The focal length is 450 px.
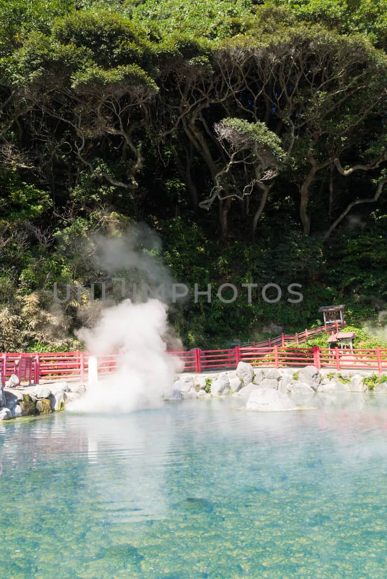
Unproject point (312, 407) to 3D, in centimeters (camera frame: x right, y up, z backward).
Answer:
(289, -287, -1111)

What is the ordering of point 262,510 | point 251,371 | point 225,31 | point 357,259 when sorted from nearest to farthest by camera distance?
1. point 262,510
2. point 251,371
3. point 225,31
4. point 357,259

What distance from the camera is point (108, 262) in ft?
52.7

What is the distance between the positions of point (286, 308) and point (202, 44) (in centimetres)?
1091

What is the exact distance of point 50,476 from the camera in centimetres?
564

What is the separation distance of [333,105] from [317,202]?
5632 mm

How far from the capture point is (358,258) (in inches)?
816

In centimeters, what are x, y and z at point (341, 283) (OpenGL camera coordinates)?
(663, 27, -2048)

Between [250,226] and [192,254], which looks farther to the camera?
[250,226]

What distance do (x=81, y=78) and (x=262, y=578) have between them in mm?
14421

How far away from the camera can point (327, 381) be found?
1444 centimetres

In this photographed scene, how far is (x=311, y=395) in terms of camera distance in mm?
13382

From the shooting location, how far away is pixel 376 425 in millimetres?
8708

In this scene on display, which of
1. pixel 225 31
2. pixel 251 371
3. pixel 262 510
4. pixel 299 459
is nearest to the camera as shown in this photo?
pixel 262 510

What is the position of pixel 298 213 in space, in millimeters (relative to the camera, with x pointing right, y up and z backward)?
(5436, 3953, -23550)

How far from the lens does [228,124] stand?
16495 millimetres

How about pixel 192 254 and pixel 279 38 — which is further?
pixel 192 254

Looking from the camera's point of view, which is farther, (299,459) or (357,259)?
(357,259)

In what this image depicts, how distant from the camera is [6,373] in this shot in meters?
12.4

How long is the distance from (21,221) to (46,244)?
117 cm

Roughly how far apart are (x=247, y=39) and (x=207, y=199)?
689 centimetres

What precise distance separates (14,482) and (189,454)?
98.2 inches

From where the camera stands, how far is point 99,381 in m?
13.1
